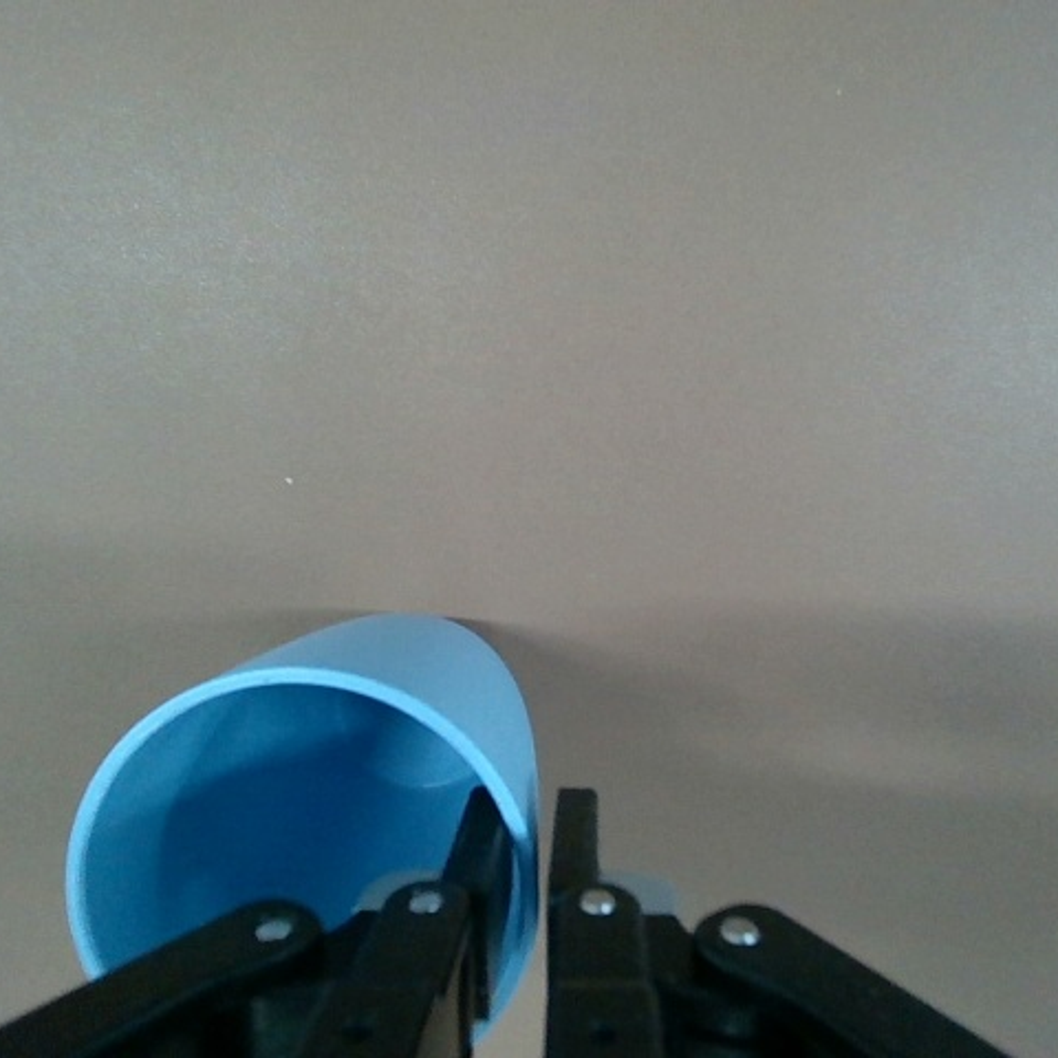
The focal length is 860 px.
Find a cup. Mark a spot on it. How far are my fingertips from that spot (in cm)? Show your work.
Where the fingertips would meet: pixel (537, 842), depth ~ 16.4 cm
Cup: pixel (311, 772), depth ~ 21.4 cm
Ahead = object depth - fingertip depth = 21.4 - 16.4 = 5.0 cm
Right of the fingertips ~ -6.0 cm
Down from the fingertips ~ 0.1 cm
Distance = sqrt(ahead**2 + right**2 + down**2) = sqrt(5.0**2 + (-6.0)**2 + 0.1**2) = 7.8 cm
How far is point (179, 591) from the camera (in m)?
0.24
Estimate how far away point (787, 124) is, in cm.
22.7
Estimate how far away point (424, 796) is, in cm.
24.1
